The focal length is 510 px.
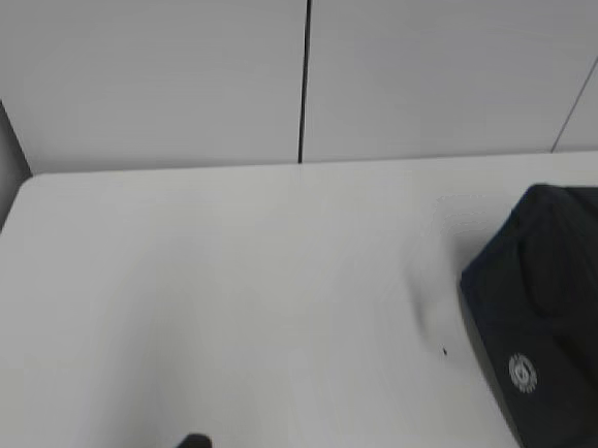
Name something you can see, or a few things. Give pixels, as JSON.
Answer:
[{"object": "small round pale badge", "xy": [523, 373]}]

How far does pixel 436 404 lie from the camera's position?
0.55 m

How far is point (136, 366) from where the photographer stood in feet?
1.87

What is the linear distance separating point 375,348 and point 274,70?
0.38 metres

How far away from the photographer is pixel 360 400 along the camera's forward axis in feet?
1.80

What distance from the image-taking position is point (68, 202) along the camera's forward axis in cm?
70.6

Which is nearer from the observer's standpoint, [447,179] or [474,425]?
[474,425]

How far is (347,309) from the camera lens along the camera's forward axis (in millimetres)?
610

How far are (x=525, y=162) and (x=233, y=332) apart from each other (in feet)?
1.62

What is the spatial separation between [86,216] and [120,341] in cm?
19.8

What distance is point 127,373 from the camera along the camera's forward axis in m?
0.56

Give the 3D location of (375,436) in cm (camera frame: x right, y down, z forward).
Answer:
(7.7, 21.5, 52.7)

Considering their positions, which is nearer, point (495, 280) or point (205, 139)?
point (495, 280)

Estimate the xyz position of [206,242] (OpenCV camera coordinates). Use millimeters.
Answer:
(-123, 24, 669)

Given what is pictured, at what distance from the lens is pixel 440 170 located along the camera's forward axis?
75.1 centimetres

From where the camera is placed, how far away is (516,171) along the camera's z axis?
74.9 cm

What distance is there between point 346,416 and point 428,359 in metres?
0.11
